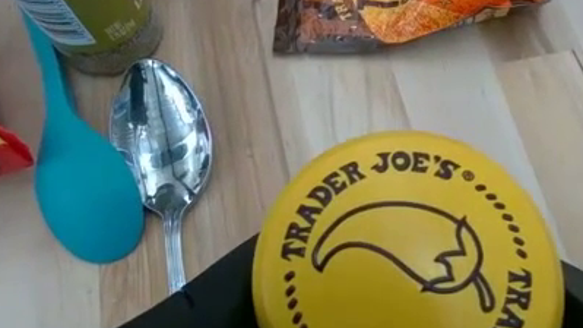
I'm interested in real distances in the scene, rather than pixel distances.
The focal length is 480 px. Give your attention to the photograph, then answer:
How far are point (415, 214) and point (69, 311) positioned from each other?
157mm

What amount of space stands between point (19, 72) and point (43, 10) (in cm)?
5.4

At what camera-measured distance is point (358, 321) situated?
0.069 metres

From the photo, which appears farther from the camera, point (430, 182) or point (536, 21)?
point (536, 21)

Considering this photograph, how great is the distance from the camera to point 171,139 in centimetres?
18.7

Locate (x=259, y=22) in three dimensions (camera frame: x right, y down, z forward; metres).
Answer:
(-0.014, -0.066, 0.226)

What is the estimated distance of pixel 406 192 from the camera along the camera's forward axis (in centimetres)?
7.5

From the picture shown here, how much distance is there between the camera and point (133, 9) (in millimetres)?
202

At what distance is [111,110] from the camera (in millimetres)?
195

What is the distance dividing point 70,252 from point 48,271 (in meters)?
0.011

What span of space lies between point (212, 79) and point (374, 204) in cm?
15.5

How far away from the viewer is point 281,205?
8.0 cm

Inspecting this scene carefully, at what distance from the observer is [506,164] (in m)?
0.187

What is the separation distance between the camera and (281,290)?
73 millimetres

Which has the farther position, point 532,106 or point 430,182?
point 532,106

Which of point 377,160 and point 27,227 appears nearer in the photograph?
point 377,160

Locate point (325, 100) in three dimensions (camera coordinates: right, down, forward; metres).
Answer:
(0.015, -0.027, 0.207)
